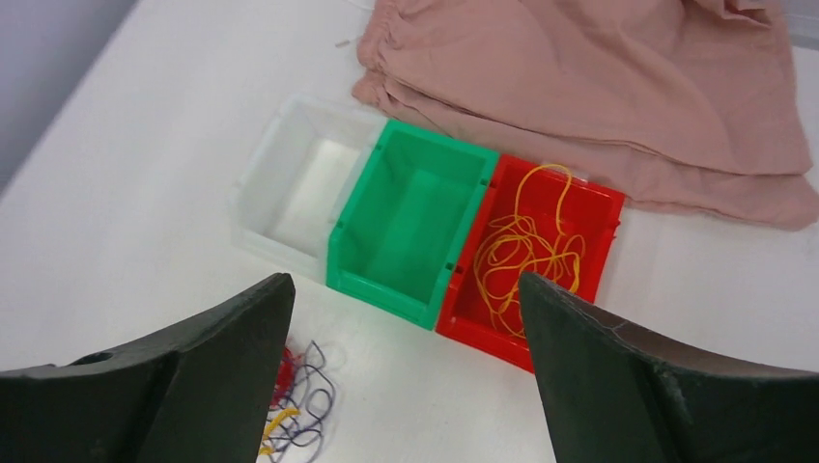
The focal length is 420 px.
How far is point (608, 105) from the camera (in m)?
0.472
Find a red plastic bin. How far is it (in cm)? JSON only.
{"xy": [592, 203], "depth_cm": 39.5}
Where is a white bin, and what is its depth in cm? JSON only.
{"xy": [294, 185], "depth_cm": 50.8}
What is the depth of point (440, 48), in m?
0.493
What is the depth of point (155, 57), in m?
0.604
